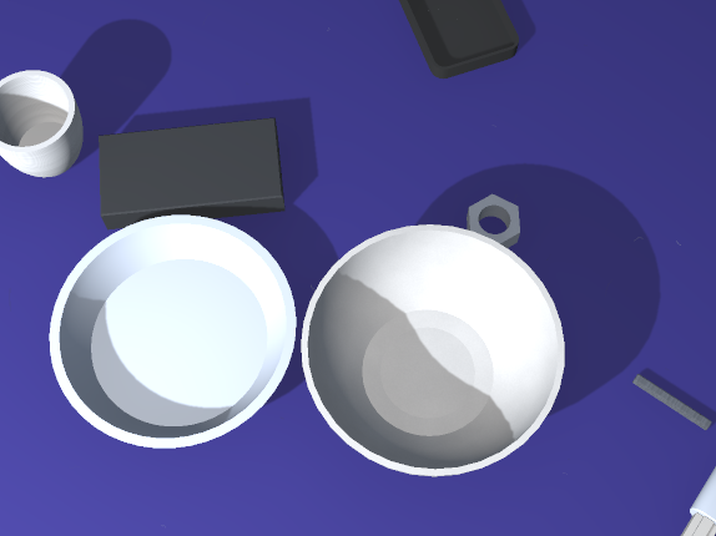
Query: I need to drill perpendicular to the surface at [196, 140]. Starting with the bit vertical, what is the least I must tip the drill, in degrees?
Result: 0 degrees
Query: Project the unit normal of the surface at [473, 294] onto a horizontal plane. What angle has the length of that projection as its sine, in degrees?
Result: 49 degrees
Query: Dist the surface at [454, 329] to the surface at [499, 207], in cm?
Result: 6.9 centimeters
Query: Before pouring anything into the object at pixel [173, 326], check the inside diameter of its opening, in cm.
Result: 11.0 centimeters
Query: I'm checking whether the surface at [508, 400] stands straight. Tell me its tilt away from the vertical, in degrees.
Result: 43 degrees
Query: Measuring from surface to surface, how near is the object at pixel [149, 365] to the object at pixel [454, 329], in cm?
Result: 1.2 centimeters
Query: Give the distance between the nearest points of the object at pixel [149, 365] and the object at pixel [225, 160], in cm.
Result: 0.8 centimeters
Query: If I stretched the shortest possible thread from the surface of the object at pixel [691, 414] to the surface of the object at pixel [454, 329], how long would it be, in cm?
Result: 5.2 centimeters
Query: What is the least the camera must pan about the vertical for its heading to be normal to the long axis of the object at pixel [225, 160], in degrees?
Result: 7 degrees
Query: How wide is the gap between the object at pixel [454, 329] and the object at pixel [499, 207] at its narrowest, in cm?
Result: 2.3 centimeters
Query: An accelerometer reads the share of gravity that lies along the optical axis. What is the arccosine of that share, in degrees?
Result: 22 degrees
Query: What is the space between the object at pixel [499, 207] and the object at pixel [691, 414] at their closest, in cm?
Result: 9.1 centimeters
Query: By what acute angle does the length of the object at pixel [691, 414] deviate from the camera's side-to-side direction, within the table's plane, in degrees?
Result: 36 degrees
